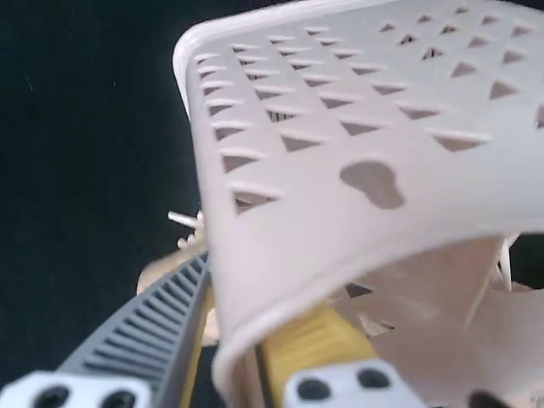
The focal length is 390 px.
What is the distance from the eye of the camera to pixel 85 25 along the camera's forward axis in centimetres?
23.0

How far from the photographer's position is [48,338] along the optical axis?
266 mm

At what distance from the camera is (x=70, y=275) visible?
25.8cm

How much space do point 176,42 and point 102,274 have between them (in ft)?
0.514

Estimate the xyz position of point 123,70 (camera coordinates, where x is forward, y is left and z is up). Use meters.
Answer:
(0.235, 0.084, 0.078)

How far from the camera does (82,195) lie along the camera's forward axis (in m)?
0.249

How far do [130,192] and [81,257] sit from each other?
5.5 cm

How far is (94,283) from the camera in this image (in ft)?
0.852

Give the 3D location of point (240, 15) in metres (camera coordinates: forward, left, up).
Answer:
(0.227, 0.012, 0.107)

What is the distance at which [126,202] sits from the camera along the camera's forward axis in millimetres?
250

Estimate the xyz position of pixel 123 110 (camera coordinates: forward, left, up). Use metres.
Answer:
(0.239, 0.085, 0.054)

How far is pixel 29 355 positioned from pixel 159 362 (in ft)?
0.797

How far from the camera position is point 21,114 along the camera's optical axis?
0.782 feet

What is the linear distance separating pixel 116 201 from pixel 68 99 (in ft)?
0.225

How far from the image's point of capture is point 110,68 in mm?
235

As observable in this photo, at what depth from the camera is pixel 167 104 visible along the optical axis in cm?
23.9

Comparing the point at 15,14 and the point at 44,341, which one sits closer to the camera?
the point at 15,14

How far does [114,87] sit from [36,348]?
0.609 feet

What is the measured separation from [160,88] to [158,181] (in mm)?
57
